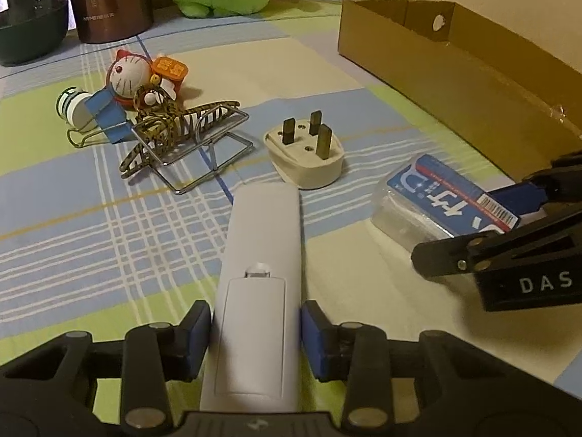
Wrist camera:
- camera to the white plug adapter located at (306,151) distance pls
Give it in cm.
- 23.8 centimetres
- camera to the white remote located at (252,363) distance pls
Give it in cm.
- 13.4 centimetres
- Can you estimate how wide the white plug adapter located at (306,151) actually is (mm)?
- 44 millimetres
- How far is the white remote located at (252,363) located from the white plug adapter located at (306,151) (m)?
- 0.145 metres
